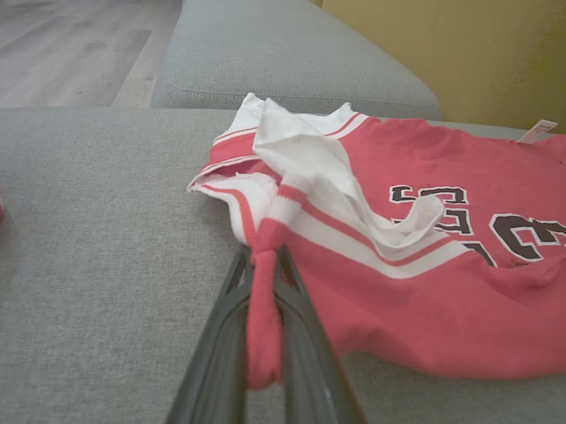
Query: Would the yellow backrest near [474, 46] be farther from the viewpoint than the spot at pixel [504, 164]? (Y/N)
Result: Y
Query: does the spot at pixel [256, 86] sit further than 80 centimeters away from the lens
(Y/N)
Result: N
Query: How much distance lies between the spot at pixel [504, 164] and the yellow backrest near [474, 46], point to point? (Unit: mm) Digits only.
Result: 420
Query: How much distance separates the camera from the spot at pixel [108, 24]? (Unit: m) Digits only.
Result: 1.901
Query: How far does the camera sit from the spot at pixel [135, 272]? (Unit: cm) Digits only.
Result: 15.4
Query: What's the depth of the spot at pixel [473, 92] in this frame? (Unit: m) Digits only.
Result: 0.586
